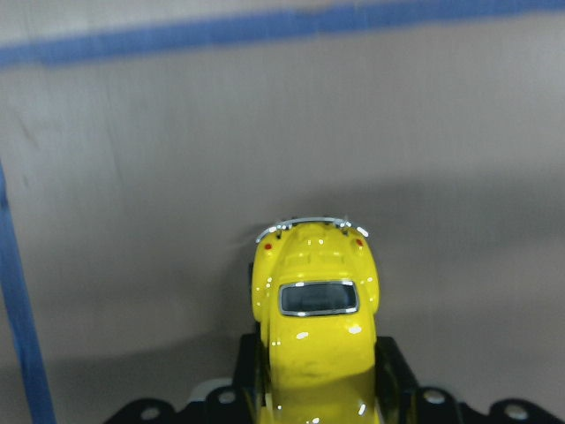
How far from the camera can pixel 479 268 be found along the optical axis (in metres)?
0.170

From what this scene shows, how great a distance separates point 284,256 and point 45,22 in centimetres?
12.6

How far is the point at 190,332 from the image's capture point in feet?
0.560

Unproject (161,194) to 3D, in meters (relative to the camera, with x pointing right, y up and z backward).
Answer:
(-0.050, 0.007, -0.164)

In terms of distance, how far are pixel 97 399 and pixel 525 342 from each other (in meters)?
0.184

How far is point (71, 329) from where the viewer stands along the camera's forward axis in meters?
0.171

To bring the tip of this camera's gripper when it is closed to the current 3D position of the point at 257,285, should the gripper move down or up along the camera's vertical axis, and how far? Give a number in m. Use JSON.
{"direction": "up", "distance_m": 0.032}

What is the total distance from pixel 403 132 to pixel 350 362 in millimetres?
90

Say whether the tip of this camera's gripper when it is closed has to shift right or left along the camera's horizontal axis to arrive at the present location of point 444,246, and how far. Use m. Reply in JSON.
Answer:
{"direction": "right", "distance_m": 0.053}

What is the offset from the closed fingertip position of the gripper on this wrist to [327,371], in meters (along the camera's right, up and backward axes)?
(0.001, 0.008, 0.032)

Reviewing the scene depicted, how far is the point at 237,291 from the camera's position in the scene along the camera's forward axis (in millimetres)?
170

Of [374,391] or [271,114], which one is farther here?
[271,114]

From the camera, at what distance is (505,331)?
0.172 m

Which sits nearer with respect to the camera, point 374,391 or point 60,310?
point 374,391

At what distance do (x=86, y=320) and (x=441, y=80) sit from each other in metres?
0.174

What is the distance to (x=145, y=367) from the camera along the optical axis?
0.563 feet

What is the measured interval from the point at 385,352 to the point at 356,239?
3.9 centimetres

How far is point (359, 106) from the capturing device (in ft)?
0.526

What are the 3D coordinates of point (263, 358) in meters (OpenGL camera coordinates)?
(-0.008, -0.050, -0.140)

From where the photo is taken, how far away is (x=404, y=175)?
16.4 cm

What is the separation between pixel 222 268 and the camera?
16.9cm

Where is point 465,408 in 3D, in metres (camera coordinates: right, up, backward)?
(0.047, -0.052, -0.107)

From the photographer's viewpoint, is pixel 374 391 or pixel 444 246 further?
pixel 444 246

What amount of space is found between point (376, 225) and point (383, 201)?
1.0cm

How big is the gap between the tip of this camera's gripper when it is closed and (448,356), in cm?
5.7
